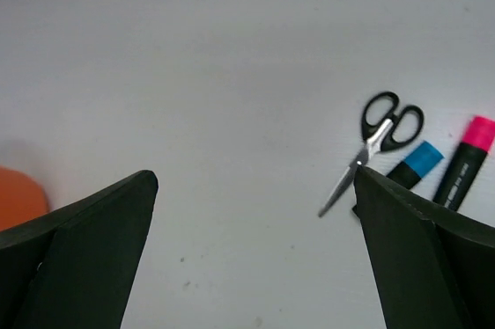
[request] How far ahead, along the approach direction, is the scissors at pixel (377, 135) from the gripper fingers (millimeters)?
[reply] 157 mm
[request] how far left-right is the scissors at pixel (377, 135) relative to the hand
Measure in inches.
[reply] 4.9 in to the right
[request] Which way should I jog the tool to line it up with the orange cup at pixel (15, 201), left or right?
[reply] Left
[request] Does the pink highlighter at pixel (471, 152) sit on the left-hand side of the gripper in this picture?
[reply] No
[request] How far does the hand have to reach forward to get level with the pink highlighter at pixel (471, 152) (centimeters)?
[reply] 11.9 cm
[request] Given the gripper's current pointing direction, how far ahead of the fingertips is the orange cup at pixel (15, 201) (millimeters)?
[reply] 115 mm
